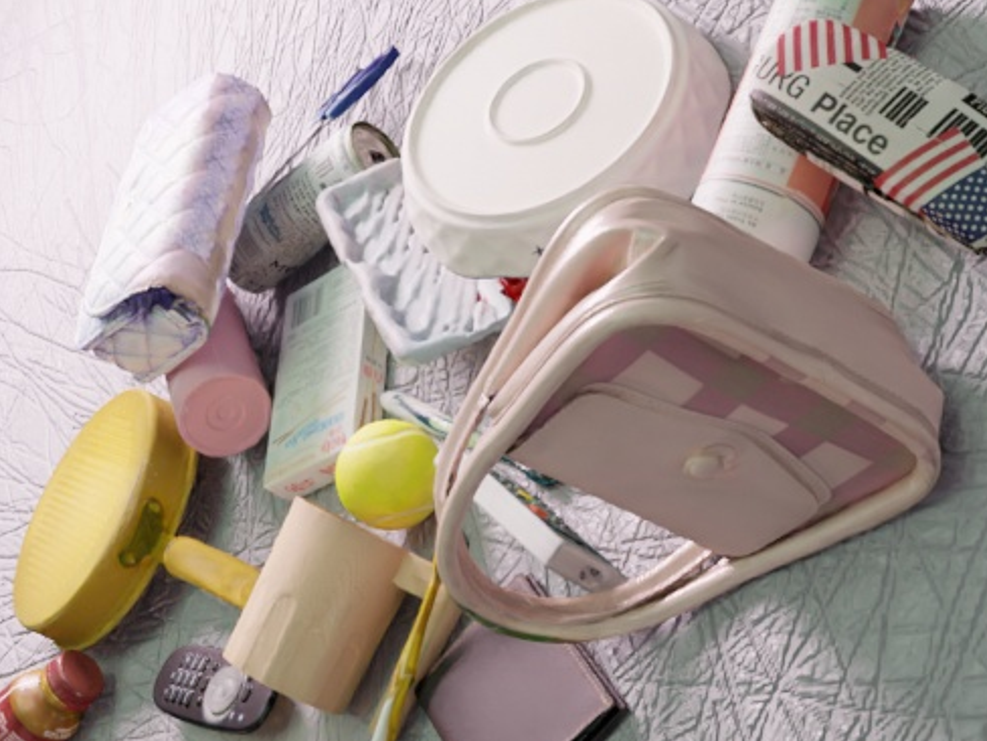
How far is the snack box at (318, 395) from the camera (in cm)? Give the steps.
Edges: (341, 264), (315, 492)
True size parallel to the image plane ≈ 15.1 cm
Apparent size = sqrt((341 - 315)^2 + (492 - 264)^2) = 229 px
Focal length ≈ 1860 px
Depth = focal length * true size / apparent size = 1860 * 15.1 / 229 = 122.6 cm
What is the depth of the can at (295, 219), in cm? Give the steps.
Edges: (229, 280), (387, 134)
True size parallel to the image plane ≈ 15.0 cm
Apparent size = sqrt((387 - 229)^2 + (280 - 134)^2) = 215 px
Depth = focal length * true size / apparent size = 1860 * 15.0 / 215 = 129.8 cm
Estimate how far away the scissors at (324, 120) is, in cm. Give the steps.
Edges: (268, 177), (400, 50)
True size parallel to the image plane ≈ 13.0 cm
Apparent size = sqrt((400 - 268)^2 + (177 - 50)^2) = 183 px
Depth = focal length * true size / apparent size = 1860 * 13.0 / 183 = 132.1 cm
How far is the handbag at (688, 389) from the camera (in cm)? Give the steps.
Edges: (438, 449), (941, 446)
True size parallel to the image plane ≈ 23.4 cm
Apparent size = sqrt((941 - 438)^2 + (449 - 446)^2) = 503 px
Depth = focal length * true size / apparent size = 1860 * 23.4 / 503 = 86.5 cm
